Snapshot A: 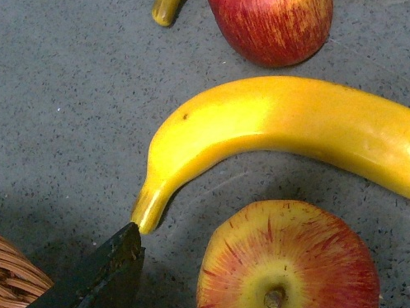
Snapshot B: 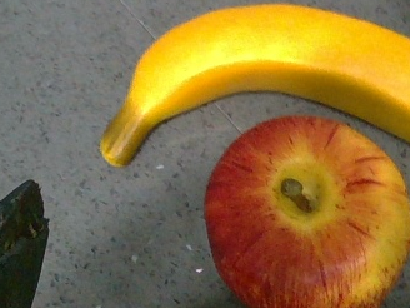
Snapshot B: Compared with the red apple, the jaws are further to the left in the image.
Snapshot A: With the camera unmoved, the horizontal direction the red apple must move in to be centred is left.
